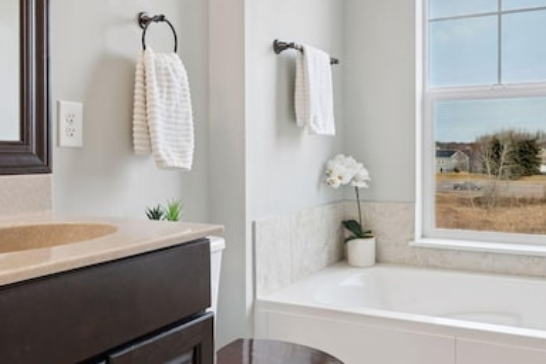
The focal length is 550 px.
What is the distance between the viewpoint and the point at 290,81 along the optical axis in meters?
2.51

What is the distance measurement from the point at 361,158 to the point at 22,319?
2.46 metres

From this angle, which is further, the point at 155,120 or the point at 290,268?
the point at 290,268

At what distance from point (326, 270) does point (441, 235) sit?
0.69 meters

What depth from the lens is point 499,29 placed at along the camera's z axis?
276cm

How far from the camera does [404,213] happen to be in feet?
9.70

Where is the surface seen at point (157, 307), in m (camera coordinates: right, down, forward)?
(-0.21, 0.23, 1.01)

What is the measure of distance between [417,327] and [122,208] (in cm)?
113

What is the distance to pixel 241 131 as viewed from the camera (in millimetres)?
2155

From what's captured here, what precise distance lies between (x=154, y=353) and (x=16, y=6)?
0.96m

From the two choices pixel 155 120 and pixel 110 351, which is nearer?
pixel 110 351

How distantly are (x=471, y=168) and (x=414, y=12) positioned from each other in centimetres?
89

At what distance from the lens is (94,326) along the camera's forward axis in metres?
0.88

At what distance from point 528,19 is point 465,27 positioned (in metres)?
0.31

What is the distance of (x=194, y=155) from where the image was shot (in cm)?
214

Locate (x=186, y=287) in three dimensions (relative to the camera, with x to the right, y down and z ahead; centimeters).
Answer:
(-17, 21, 108)

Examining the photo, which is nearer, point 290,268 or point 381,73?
point 290,268

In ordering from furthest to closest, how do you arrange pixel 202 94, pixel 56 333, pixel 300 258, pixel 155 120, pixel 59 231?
pixel 300 258 > pixel 202 94 > pixel 155 120 > pixel 59 231 > pixel 56 333

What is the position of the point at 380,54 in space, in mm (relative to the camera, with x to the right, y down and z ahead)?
(594, -704, 2989)

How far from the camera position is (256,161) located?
2.24 m

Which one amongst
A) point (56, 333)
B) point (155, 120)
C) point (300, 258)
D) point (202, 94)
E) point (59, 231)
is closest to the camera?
point (56, 333)

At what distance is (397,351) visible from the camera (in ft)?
6.71

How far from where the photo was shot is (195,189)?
2.15 metres
